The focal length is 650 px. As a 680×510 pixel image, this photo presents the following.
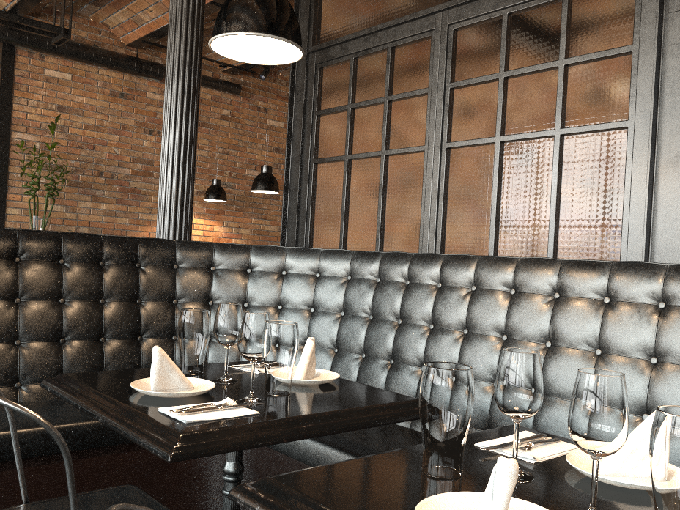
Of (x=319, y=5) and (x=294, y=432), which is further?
(x=319, y=5)

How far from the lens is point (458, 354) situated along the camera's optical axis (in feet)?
8.25

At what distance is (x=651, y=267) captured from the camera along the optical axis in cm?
205

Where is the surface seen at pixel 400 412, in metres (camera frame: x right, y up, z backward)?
(0.17, -0.44, -1.82)

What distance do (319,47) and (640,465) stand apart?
3328 millimetres

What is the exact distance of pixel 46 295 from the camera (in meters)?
2.81

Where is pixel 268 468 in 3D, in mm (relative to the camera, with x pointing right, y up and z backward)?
(-284, -850, -2585)

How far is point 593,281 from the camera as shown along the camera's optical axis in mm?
2172

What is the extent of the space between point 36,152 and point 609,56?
6.14m

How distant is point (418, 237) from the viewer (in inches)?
134

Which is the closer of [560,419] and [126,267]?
[560,419]

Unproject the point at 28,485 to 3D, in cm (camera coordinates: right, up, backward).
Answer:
(-110, -82, -231)

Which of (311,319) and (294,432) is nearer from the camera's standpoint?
(294,432)

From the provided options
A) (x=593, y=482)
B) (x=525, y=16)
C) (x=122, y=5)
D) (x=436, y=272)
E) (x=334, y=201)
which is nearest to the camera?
(x=593, y=482)

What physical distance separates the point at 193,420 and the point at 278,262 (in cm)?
177

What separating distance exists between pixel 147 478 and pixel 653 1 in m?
2.73

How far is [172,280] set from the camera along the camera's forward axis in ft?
10.4

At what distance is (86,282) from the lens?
293 centimetres

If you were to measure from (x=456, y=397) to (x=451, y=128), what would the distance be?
90.1 inches

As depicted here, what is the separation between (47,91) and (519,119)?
579 cm

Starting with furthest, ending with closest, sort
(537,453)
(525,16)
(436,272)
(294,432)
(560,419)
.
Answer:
1. (525,16)
2. (436,272)
3. (560,419)
4. (294,432)
5. (537,453)

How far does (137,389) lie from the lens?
1.75 m

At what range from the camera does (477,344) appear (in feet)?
8.05
